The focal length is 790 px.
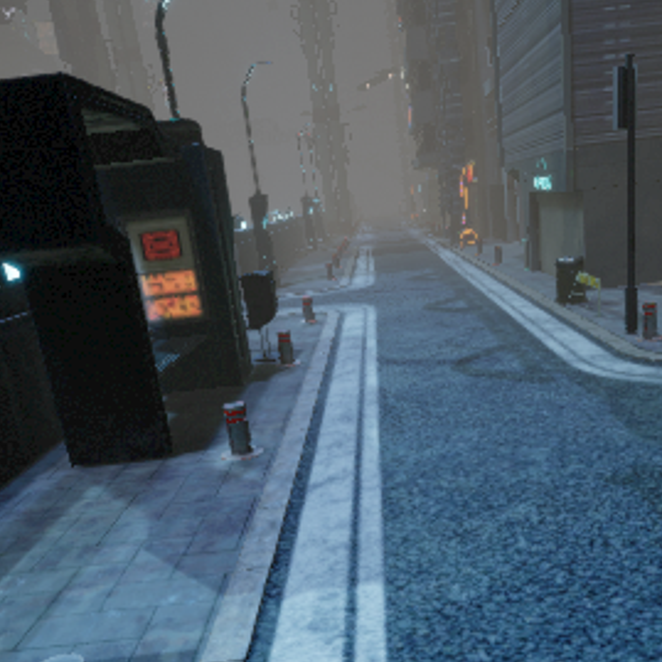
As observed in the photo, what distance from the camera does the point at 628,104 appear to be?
1193cm

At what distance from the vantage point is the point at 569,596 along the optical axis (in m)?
4.66

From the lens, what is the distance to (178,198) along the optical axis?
11918mm

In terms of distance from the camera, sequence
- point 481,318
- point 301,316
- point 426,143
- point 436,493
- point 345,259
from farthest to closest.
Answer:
point 426,143 → point 345,259 → point 301,316 → point 481,318 → point 436,493

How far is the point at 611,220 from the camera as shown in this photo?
1777 cm

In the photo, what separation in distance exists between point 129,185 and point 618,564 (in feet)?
29.8

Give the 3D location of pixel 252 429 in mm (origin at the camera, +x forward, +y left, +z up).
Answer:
(9746, 953, -1267)

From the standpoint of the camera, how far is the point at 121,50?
70.4 m

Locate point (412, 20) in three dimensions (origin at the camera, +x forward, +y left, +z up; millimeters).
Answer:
(46007, -4579, 16108)

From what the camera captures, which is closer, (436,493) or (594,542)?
(594,542)

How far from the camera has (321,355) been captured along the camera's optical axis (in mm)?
14072

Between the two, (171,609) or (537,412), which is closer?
(171,609)

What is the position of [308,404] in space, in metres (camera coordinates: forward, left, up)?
(10.56, 0.28, -1.04)

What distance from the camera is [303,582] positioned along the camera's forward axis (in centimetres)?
542

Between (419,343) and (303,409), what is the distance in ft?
14.5

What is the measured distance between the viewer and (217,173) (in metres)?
12.7

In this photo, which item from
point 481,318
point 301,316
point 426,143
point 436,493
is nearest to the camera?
point 436,493

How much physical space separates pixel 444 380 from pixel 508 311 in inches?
238

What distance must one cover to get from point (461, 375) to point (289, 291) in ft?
51.0

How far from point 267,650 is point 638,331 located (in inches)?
388

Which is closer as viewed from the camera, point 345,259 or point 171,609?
point 171,609

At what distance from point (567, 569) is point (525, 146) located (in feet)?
63.1

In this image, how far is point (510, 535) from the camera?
224 inches
